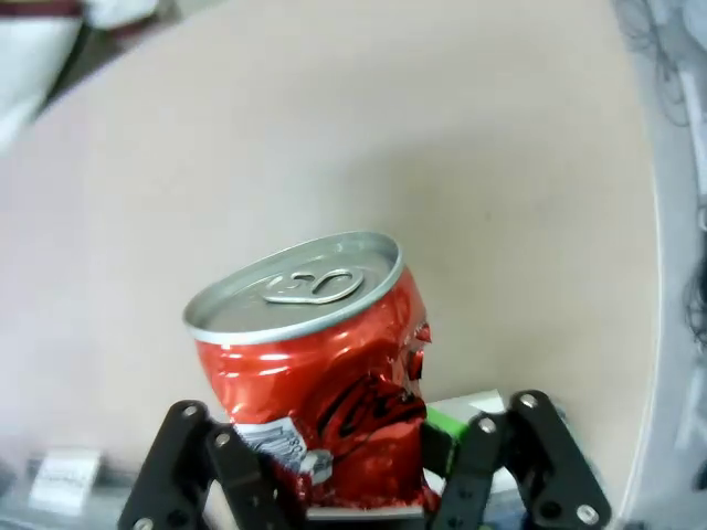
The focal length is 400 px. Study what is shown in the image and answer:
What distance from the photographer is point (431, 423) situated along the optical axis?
0.108 metres

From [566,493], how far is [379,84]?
0.725 ft

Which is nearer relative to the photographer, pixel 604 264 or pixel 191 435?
pixel 191 435

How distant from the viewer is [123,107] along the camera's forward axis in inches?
9.13

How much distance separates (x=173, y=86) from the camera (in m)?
0.226

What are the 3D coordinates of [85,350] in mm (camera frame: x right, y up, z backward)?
(-240, -69, -298)

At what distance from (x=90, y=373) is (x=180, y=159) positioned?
22.0 centimetres

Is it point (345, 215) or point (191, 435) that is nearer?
point (191, 435)

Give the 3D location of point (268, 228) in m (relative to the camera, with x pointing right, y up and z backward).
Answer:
(-0.054, 0.029, -0.252)

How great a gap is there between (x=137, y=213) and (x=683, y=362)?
1.497 ft

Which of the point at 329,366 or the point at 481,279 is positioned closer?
the point at 329,366

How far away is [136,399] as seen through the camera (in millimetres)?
308

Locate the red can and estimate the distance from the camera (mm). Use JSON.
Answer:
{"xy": [312, 370], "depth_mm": 95}

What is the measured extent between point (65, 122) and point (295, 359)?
11.27 inches

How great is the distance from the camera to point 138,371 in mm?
298

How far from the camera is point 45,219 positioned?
262mm

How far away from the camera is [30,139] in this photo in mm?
242

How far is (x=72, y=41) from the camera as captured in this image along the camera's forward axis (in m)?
0.263
